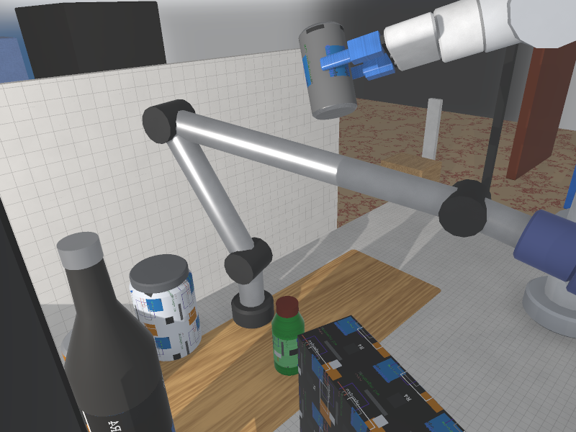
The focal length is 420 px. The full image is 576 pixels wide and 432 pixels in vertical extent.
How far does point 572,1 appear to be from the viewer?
1.471 ft

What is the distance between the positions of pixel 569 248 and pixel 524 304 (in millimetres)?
305

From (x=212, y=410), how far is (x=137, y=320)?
0.738 ft

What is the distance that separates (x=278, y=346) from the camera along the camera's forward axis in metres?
0.562

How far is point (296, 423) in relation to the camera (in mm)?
513

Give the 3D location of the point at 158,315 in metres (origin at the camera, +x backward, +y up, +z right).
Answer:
(-0.565, -0.134, -0.175)

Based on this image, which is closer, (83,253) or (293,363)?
(83,253)

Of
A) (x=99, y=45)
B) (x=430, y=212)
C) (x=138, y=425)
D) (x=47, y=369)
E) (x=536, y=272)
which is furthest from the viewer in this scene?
(x=99, y=45)

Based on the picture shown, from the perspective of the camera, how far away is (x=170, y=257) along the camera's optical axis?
0.608m

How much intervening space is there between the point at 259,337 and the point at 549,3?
0.569 metres

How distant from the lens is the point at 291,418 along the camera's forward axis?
1.704 ft

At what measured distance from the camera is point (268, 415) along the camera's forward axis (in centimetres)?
52.4

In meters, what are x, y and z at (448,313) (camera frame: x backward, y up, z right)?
(-0.685, -0.160, 0.263)

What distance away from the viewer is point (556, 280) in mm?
636

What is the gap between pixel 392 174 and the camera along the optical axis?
1.682ft

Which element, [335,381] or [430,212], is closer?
[335,381]

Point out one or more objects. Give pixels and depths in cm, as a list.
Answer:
- bottle [286,335]: 54.7 cm
- jar [166,304]: 56.2 cm
- can [330,82]: 57.2 cm

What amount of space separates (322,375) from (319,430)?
7.5cm
